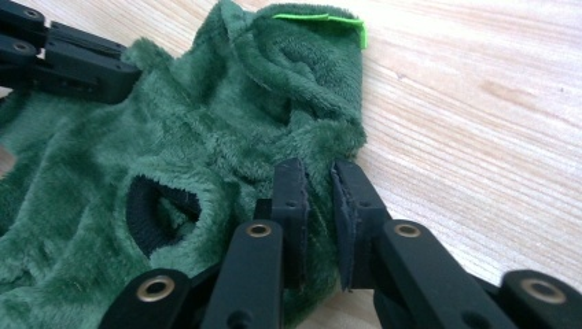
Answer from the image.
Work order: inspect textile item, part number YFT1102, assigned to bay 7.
Operator: Which is the closer of the two, the spot at (442,73) or the spot at (317,241)?
Robot: The spot at (317,241).
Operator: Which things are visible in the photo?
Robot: Green plush fabric, black gripper parts, wood-grain surface.
Operator: which one is more distant the bright lime green strip located at (310,17) or the spot at (188,251)
Robot: The bright lime green strip located at (310,17).
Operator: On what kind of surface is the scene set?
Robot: A light surface with wood grain.
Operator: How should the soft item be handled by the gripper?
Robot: Grasp a fold gently, without snagging.
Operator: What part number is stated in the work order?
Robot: The part number stated in the work order is YFT1102.
